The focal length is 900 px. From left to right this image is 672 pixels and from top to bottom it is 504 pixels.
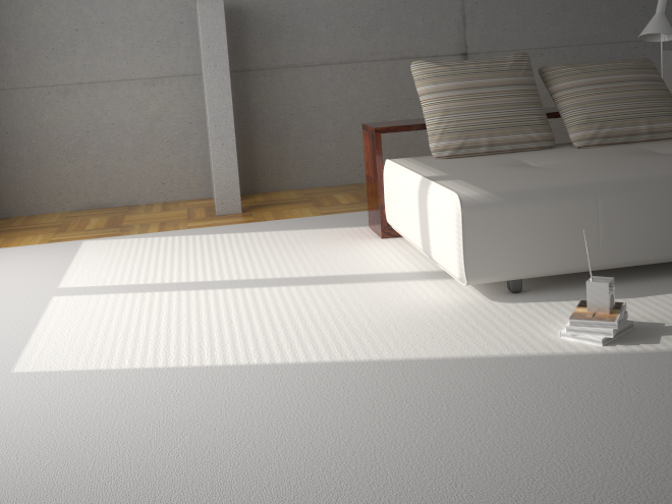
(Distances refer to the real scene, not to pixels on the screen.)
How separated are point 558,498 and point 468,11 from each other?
6.20 metres

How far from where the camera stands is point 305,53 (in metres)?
7.82

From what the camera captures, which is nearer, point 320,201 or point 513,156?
point 513,156

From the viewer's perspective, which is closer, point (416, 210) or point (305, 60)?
point (416, 210)

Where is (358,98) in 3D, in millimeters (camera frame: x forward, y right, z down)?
(7981, 205, -1378)

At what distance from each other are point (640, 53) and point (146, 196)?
4754mm

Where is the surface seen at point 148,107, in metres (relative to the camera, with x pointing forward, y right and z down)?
(7.70, -1.63, -1.25)

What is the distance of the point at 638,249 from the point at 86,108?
500cm

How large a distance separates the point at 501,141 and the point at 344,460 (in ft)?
10.2

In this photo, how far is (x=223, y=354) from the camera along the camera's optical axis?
382cm

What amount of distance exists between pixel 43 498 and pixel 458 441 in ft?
4.11

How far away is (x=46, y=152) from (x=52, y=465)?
521 cm

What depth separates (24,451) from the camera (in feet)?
9.92

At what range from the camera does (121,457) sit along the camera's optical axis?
2.93m

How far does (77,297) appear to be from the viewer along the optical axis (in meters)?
4.90

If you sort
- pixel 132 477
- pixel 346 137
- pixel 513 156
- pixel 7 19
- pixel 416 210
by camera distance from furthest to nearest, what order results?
pixel 346 137, pixel 7 19, pixel 513 156, pixel 416 210, pixel 132 477

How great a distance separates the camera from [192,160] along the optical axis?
25.8ft

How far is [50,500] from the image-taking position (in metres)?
2.68

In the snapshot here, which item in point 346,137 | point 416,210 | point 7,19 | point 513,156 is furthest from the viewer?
point 346,137

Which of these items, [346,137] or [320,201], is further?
[346,137]

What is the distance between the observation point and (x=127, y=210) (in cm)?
761

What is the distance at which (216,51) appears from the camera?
22.2ft

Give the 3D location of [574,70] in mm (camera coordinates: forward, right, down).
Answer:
(5701, 1532, -1161)
